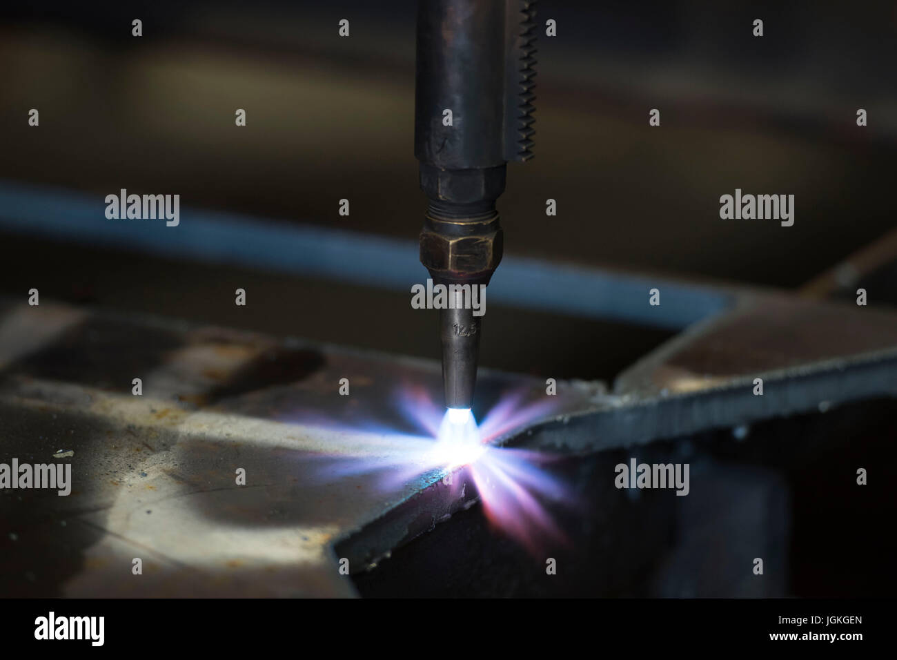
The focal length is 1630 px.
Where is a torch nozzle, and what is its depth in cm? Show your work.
Location: (459, 355)
Endpoints: (458, 414), (459, 309)
Span in the image = √((459 − 458)² + (414 − 309)²) = 105 px
Physical span ≈ 4.1 cm
Depth = focal length × physical span / span in the image = 1630 × 4.1 / 105 = 63.6 cm
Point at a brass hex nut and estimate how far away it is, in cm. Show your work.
Location: (461, 253)
Endpoints: (421, 253), (501, 253)
Span in the image = 501 − 421 = 80 px
Physical span ≈ 3.0 cm
Depth = focal length × physical span / span in the image = 1630 × 3.0 / 80 = 61.1 cm
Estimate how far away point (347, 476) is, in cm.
65.6
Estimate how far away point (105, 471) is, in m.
0.65
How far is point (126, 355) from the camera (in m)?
0.77
